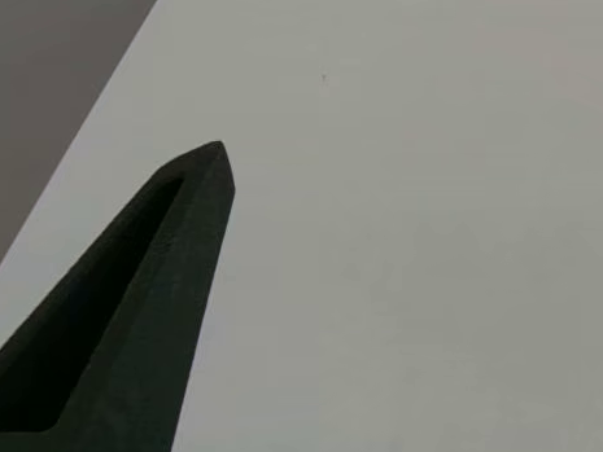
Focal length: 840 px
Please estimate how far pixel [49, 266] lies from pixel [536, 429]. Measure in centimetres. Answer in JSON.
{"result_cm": 24.9}
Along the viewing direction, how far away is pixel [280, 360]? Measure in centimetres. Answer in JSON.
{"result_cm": 37.0}
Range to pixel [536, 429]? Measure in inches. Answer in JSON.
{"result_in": 12.5}
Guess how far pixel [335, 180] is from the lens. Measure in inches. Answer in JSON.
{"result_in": 17.7}
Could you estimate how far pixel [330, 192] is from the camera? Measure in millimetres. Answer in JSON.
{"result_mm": 445}
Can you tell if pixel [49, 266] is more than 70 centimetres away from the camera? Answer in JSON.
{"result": false}
